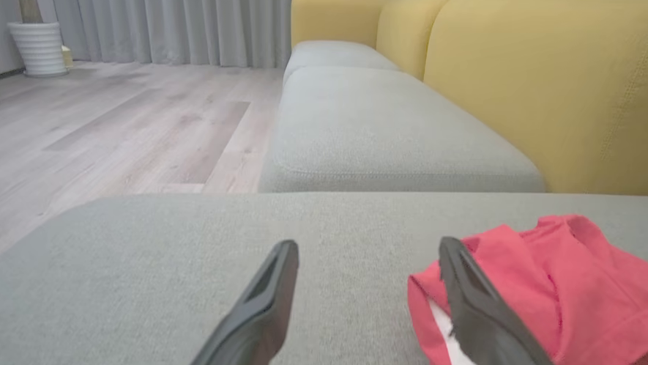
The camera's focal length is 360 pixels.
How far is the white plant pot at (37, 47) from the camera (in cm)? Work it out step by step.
Physical span ≈ 28.6 cm
Edge pixels: (19, 51), (61, 44)
Span in the image = √((61 − 19)² + (51 − 44)²) = 43 px
Distance = focal length × physical span ÷ span in the image = 360 × 28.6 ÷ 43 = 239.4 cm
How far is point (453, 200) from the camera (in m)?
0.476
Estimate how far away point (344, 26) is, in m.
2.627
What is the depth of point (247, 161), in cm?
150.2
